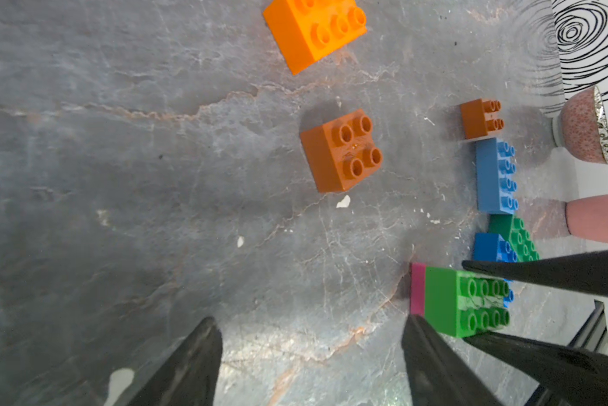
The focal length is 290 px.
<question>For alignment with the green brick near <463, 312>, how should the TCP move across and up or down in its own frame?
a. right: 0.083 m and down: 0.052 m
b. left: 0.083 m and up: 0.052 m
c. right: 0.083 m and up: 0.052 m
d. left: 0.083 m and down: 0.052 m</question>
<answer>a</answer>
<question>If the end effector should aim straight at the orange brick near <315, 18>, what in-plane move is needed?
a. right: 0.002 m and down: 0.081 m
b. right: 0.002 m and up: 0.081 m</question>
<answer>b</answer>
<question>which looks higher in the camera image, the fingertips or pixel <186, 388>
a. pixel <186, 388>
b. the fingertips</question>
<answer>b</answer>
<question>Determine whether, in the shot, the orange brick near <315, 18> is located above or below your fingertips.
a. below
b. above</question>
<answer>b</answer>
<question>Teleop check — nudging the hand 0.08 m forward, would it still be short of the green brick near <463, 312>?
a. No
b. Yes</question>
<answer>a</answer>
